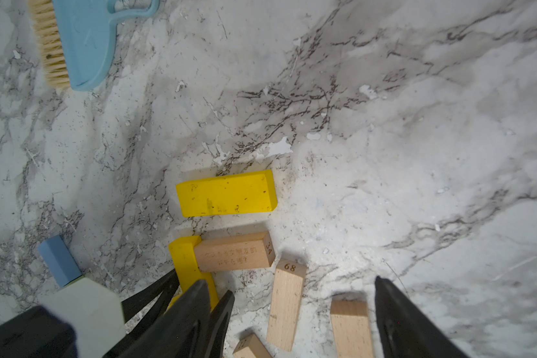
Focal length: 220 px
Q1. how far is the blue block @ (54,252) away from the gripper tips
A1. Around 0.358 meters to the blue block @ (54,252).

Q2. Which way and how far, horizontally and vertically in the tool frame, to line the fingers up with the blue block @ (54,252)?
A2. It's 0.302 meters left and 0.128 meters down.

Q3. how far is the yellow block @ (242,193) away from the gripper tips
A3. Around 0.096 meters to the yellow block @ (242,193).

